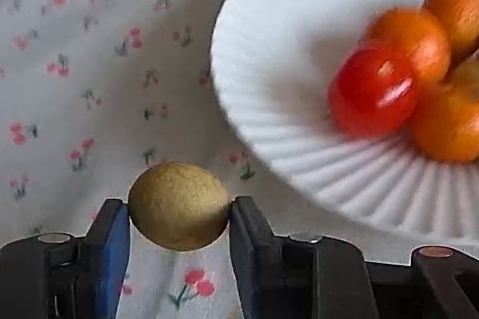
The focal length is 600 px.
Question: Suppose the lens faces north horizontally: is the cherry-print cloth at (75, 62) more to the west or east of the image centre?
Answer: west

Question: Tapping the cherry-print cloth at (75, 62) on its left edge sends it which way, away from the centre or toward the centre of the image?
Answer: toward the centre

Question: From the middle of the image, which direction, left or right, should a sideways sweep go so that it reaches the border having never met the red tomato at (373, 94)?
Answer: left

